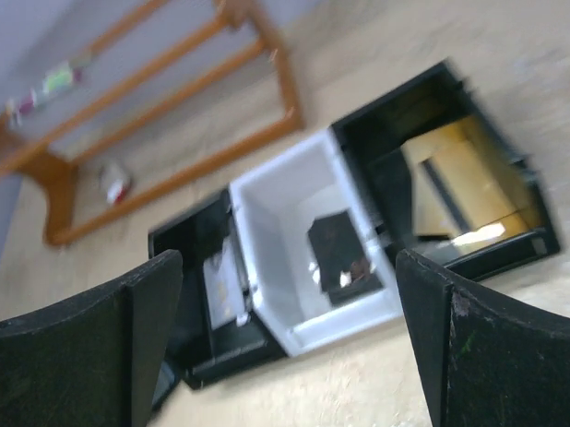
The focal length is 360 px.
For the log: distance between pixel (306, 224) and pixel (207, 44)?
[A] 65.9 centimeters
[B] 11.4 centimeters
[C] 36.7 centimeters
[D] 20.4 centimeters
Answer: C
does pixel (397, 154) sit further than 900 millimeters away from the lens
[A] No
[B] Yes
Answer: A
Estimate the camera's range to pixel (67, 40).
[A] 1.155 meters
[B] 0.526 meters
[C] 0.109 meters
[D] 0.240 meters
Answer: B
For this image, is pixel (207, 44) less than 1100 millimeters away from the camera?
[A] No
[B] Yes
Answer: B
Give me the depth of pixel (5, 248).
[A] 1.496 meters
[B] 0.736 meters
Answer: B
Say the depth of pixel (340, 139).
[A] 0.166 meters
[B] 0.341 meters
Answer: B
